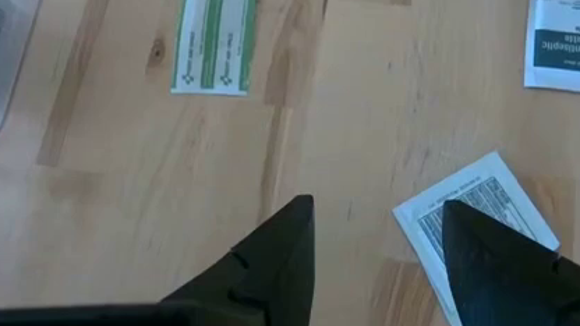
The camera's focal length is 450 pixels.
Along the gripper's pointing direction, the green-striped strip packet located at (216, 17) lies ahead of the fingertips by 15cm.
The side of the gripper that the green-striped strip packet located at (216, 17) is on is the left.
